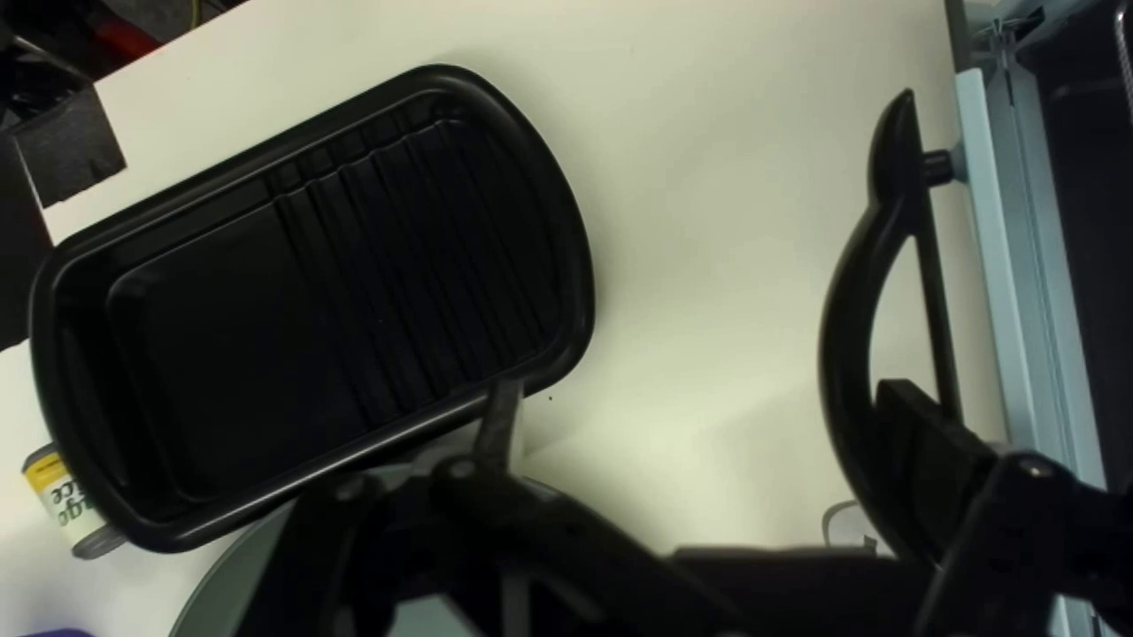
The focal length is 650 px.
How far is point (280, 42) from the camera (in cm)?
32.9
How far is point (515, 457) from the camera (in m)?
0.131
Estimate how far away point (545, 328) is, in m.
0.300
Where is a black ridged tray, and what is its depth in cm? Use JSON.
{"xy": [311, 265], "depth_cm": 31.8}
